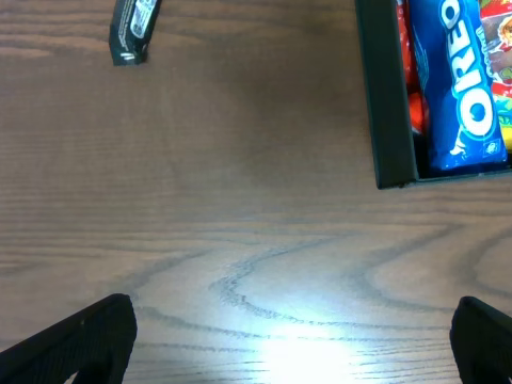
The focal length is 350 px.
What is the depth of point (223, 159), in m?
0.299
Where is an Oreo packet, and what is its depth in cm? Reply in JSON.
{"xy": [464, 132], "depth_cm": 21.7}
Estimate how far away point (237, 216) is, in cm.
29.8
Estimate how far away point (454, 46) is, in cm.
21.2
